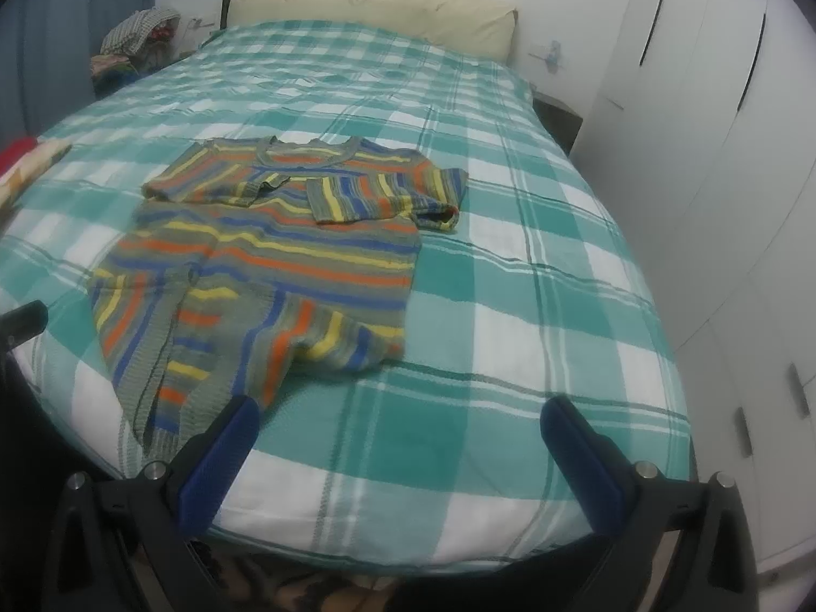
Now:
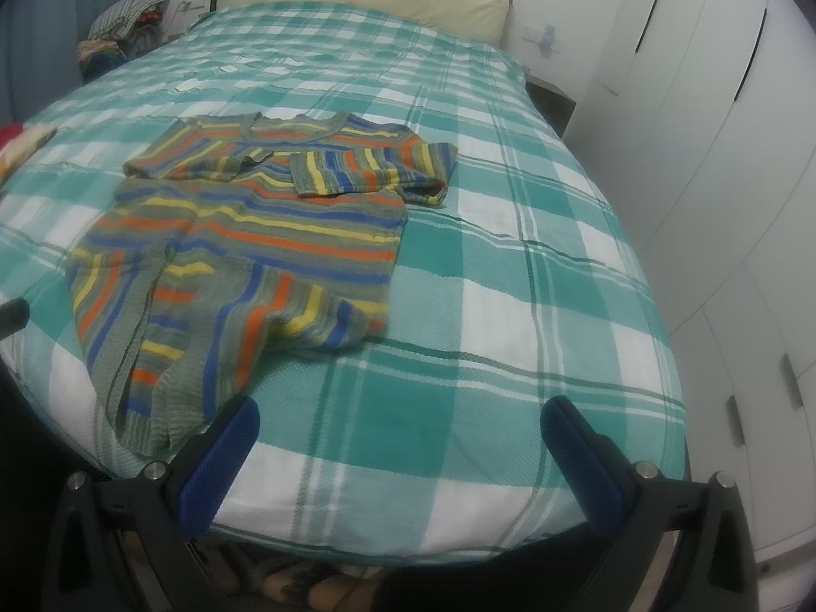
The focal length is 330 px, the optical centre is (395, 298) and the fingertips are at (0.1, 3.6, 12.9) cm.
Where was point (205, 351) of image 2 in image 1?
[233, 373]
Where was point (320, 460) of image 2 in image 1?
[341, 475]
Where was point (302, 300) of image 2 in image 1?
[323, 325]
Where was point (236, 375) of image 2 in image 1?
[262, 396]
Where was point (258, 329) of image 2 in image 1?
[283, 353]
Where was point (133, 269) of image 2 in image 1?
[156, 291]
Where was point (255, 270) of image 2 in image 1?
[277, 296]
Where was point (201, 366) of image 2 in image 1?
[228, 387]
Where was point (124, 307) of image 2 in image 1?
[149, 327]
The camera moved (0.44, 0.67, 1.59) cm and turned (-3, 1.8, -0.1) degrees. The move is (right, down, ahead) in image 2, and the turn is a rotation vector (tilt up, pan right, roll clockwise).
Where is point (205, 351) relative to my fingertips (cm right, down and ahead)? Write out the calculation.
Match in image 1: (233, 373)
Lens distortion: too large to triangulate
Depth by eye ≈ 18.5 cm
Right of the camera ≈ -12.2 cm
Down from the camera ≈ 3.4 cm
Offset = (right, down, depth) - fingertips = (-12.2, 3.4, 18.5) - (0.1, 3.6, 12.9) = (-12.3, -0.2, 5.6) cm
Between the fingers? no
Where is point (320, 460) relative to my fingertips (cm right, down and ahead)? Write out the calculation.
Match in image 1: (341, 475)
Lens distortion: significant, but it mostly cancels in the depth
Corrected for the turn = (341, 475) rotated by (3, -1.8, 0.1) degrees = (332, 454)
Shift in x = 332 - 320 = 12 px
Pixels from centre = 332 - 395 = -63 px
Depth = (focal length * move right - pixels from centre * move ahead) / shift = (330 * 0.44 - (-63) * 1.59) / 12 = (145.2 - (-100.17)) / 12 = 245.37 / 12 = 20.4 cm
Right of the camera ≈ -5.2 cm
Down from the camera ≈ 11.2 cm
Offset = (right, down, depth) - fingertips = (-5.2, 11.2, 20.4) - (0.1, 3.6, 12.9) = (-5.3, 7.6, 7.5) cm
Between the fingers? no
